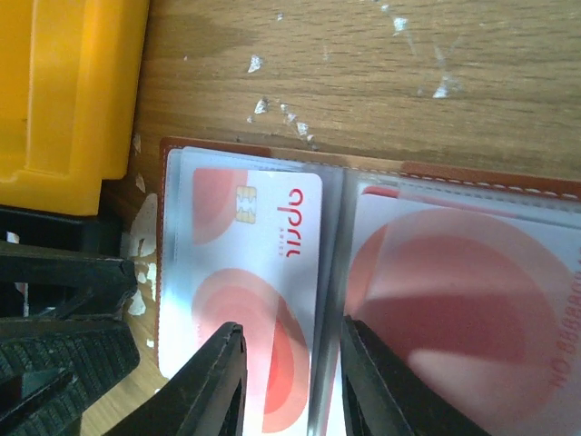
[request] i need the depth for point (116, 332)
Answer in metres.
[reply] Looks like 0.090 metres.
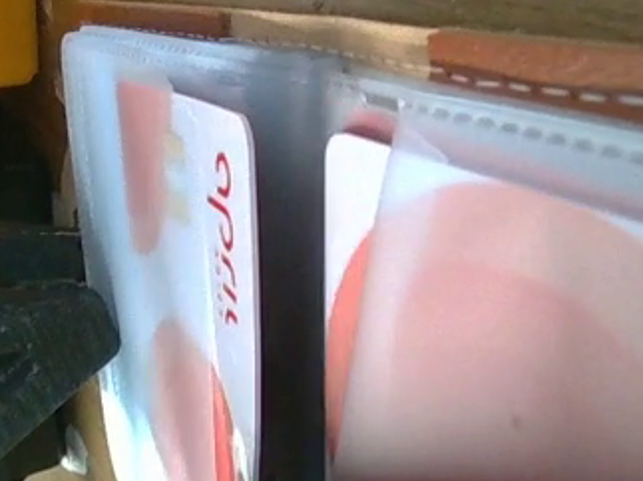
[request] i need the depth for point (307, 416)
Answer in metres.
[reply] Looks like 0.099 metres.
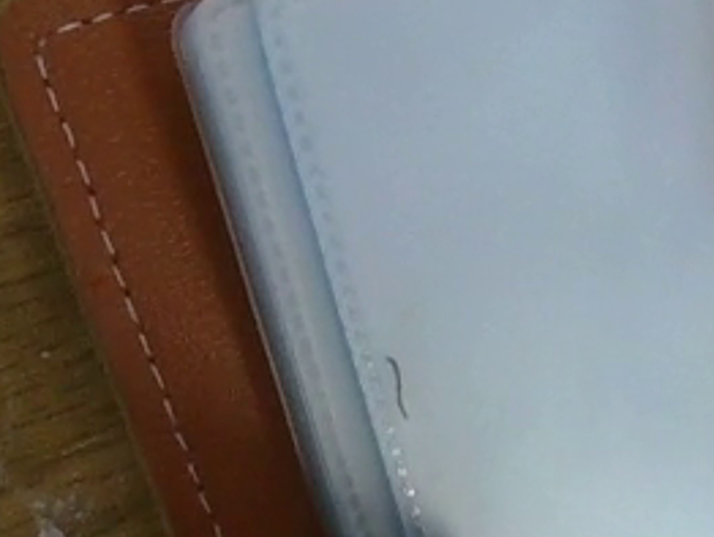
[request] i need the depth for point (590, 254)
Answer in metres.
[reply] Looks like 0.097 metres.
